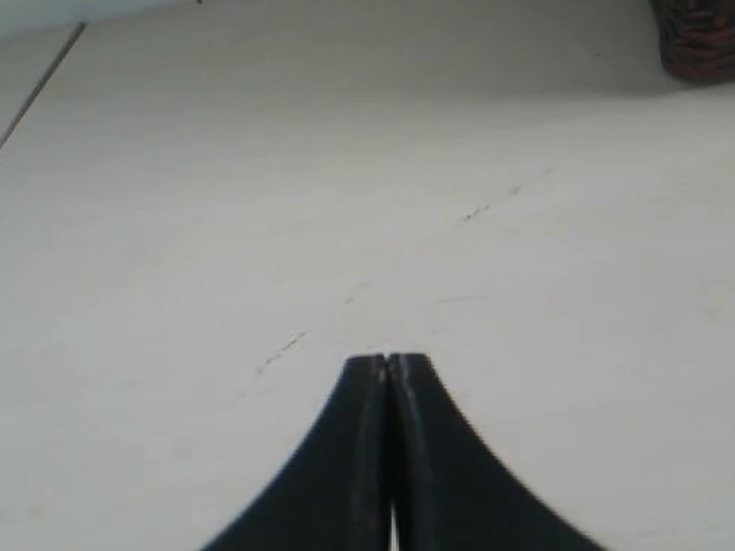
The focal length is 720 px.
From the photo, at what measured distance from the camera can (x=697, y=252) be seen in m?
0.32

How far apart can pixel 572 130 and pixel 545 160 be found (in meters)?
0.03

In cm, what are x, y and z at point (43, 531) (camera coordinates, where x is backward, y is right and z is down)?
(-31.1, -13.4, 10.5)

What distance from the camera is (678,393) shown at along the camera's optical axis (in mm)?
276

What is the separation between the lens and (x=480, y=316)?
326 millimetres

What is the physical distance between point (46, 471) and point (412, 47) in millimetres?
349

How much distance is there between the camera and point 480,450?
0.287ft

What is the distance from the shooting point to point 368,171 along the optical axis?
41.9cm

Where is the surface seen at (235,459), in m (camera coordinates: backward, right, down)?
(-0.309, -0.055, 0.076)

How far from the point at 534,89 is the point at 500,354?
0.641 ft

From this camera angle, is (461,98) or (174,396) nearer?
(174,396)

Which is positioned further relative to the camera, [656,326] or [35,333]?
[35,333]

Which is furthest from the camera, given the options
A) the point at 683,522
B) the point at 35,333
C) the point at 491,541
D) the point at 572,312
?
the point at 35,333

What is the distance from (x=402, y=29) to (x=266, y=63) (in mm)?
107

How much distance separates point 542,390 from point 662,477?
0.05m

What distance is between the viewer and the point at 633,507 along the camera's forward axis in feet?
0.83

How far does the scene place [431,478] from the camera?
0.08 meters

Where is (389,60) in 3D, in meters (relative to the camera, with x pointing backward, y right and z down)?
(-0.500, 0.016, -0.152)

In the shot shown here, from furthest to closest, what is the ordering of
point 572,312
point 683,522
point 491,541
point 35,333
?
1. point 35,333
2. point 572,312
3. point 683,522
4. point 491,541

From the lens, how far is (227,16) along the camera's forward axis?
62.2 centimetres

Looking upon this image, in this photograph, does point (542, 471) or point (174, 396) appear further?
point (174, 396)

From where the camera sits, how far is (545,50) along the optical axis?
1.499 feet

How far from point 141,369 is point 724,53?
0.34 metres
